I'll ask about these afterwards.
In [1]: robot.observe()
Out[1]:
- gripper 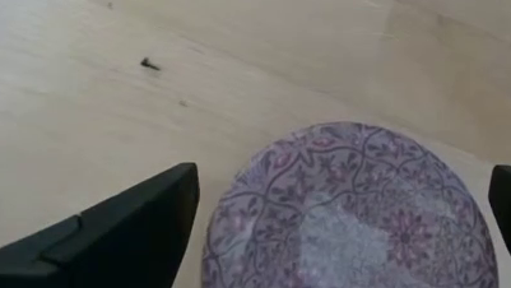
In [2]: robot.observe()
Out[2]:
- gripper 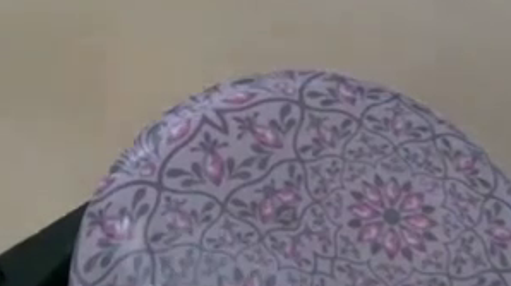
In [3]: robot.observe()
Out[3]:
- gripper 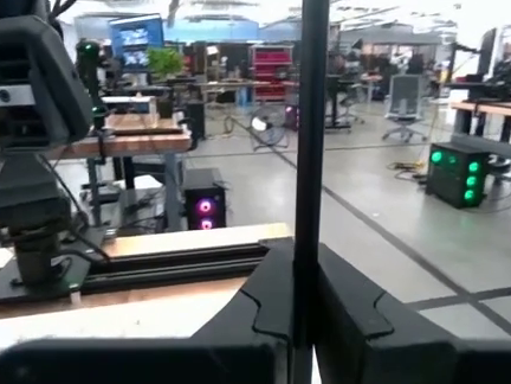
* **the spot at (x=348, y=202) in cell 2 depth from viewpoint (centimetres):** 6.6
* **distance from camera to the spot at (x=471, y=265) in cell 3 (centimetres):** 223.4
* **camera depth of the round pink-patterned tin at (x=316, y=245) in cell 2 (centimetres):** 6.4
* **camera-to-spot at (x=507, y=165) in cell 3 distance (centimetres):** 323.7
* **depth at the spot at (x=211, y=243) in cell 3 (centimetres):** 66.3
